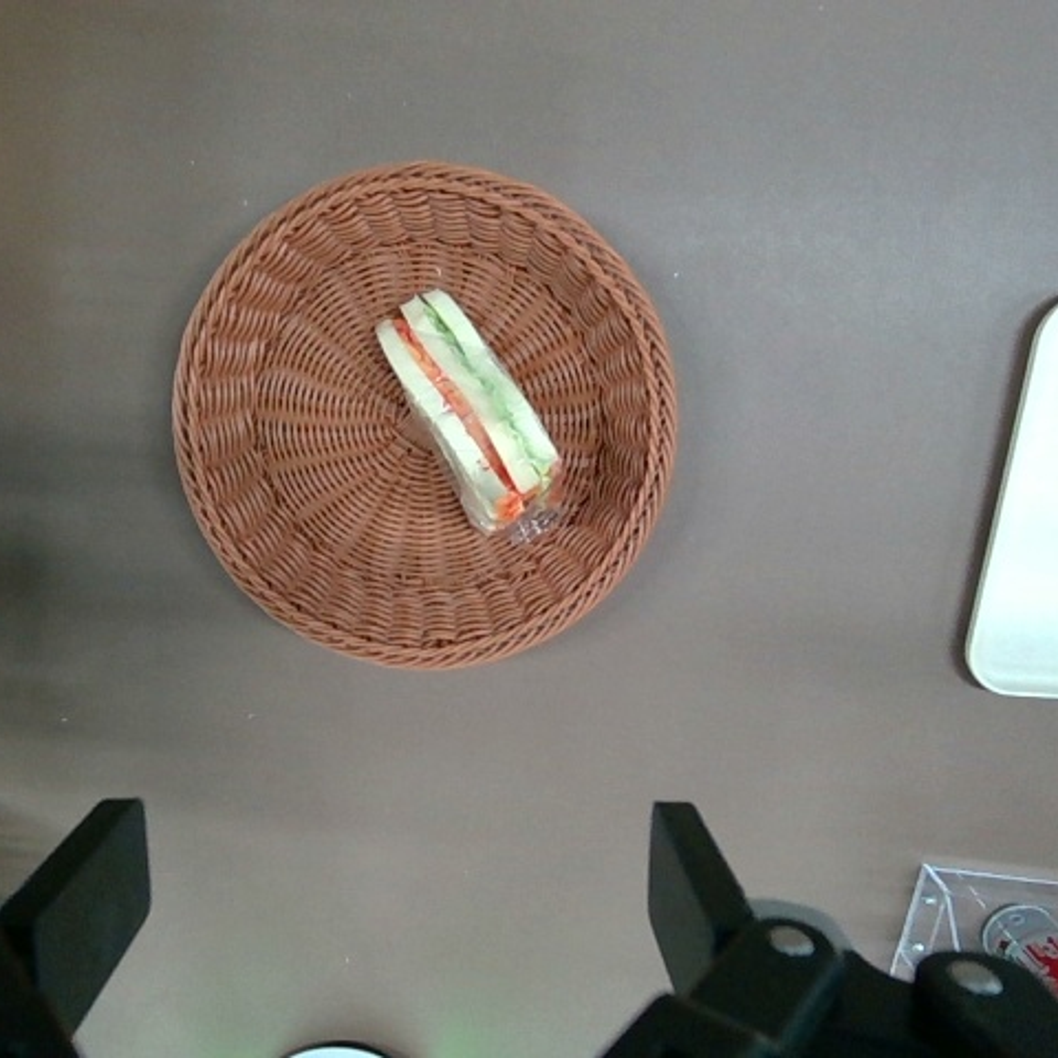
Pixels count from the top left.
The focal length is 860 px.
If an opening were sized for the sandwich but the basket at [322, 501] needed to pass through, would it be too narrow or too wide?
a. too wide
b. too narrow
b
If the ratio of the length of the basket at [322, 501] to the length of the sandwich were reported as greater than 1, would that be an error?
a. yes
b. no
b
